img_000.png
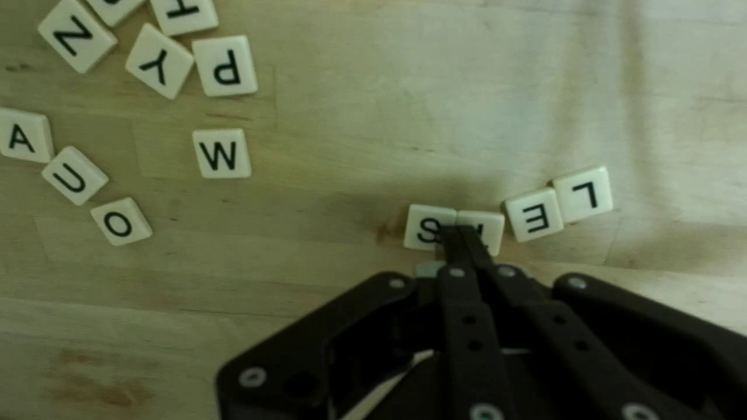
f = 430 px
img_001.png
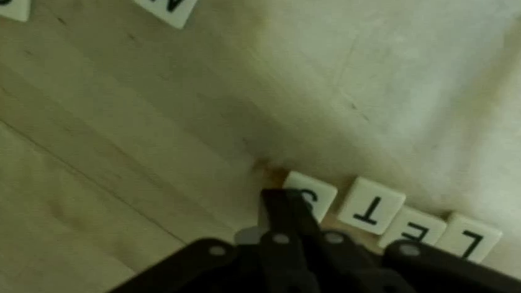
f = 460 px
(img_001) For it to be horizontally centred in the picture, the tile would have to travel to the left.
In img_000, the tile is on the left.
